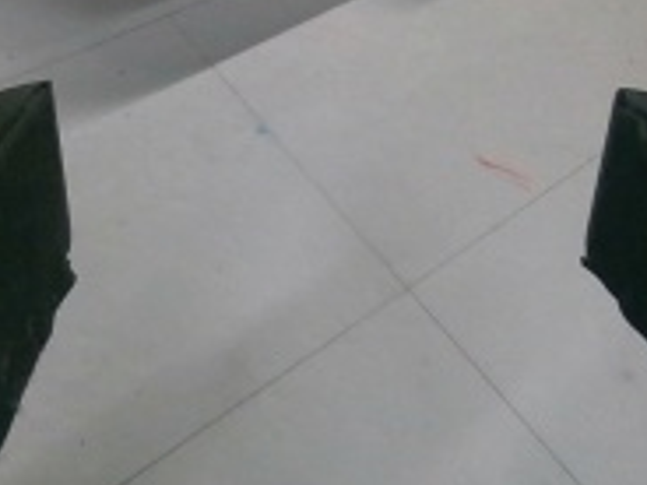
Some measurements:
From the viewpoint of this photo, the surface at x=627, y=29 is 22 cm away.
Seen from the camera, the surface at x=571, y=8 lies further off than the surface at x=177, y=184 by about 5 cm.
Between the surface at x=578, y=332 and the surface at x=546, y=61, the lens is nearest to the surface at x=578, y=332.
The depth of the surface at x=578, y=455 is 15 cm.
Looking through the camera, the surface at x=423, y=325 is about 16 cm away.
The distance separating the surface at x=578, y=332 and the surface at x=578, y=455 is roughly 3 cm.
